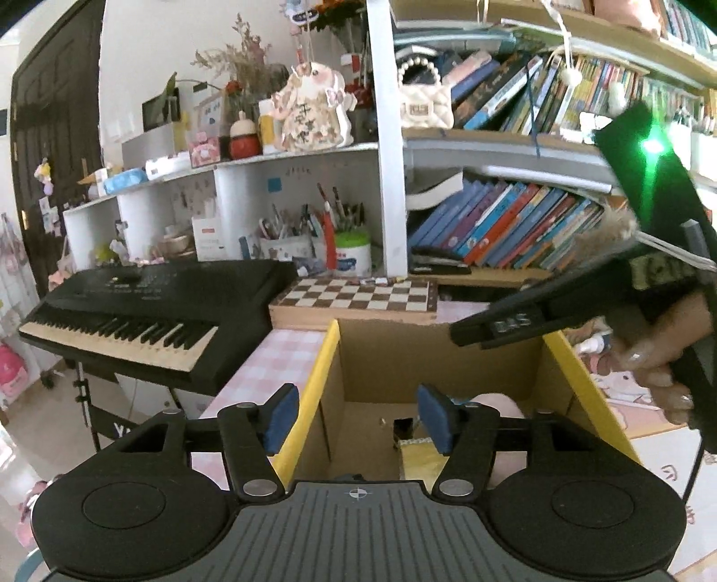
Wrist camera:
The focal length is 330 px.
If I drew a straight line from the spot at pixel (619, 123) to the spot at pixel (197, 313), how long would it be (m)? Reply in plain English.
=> It comes to 0.649 m.
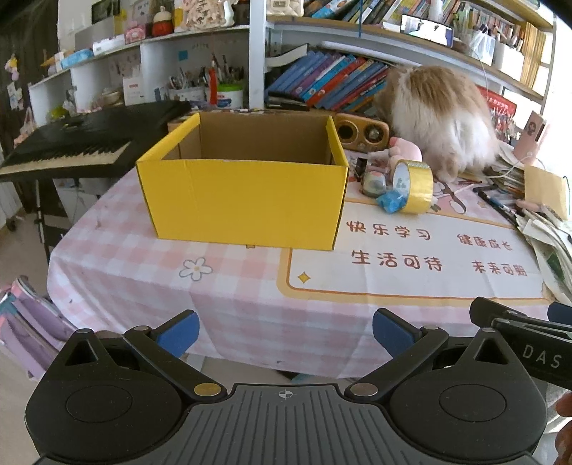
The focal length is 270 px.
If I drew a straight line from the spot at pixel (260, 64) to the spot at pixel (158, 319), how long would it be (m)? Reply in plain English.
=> It comes to 0.657 m.
